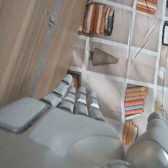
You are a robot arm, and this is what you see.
From this vantage point, how far off is the spot at pixel (x=144, y=105)? In meters, please. Use a full sentence.
The estimated depth of the spot at pixel (x=144, y=105) from the camera is 0.500 m.

distance from camera to the bookshelf backdrop at (x=154, y=54)? In meters, please. Use a full sentence.
Judging by eye, the bookshelf backdrop at (x=154, y=54) is 0.509 m from the camera.

Need depth of the spot at pixel (x=12, y=41) from the camera. In meters, please. Use a full sentence.
The z-distance from the camera to the spot at pixel (x=12, y=41) is 0.160 m.

Straight-line distance, the bookshelf backdrop at (x=154, y=54) to the spot at pixel (x=136, y=119)? In meters, please. Use a full sentence.
A straight line from the bookshelf backdrop at (x=154, y=54) to the spot at pixel (x=136, y=119) would be 0.308 m long.

is the spot at pixel (x=136, y=119) nearer to camera compared to the spot at pixel (x=72, y=17)
Return a boolean.
False

